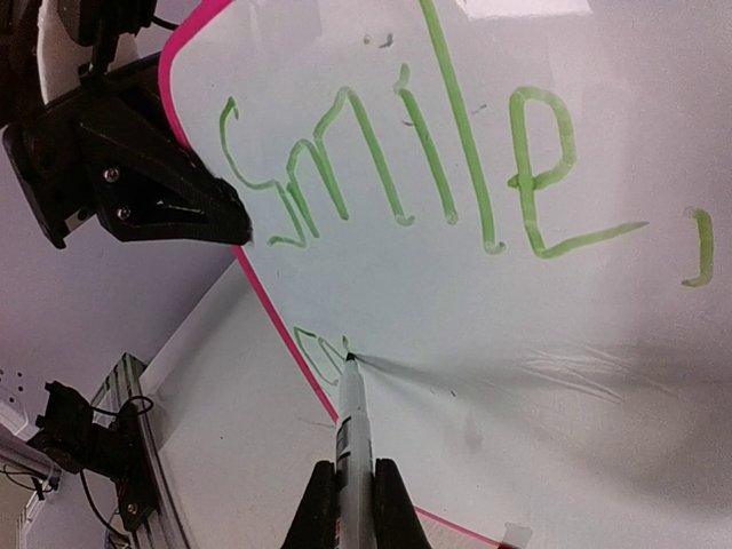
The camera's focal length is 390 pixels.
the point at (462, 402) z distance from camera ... 12.3 centimetres.
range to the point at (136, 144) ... 12.3 centimetres.
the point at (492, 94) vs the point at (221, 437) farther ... The point at (221, 437).
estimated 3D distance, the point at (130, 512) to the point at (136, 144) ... 44.6 centimetres.
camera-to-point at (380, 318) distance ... 12.1 centimetres.
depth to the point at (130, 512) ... 35.6 centimetres.
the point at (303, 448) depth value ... 32.6 centimetres.
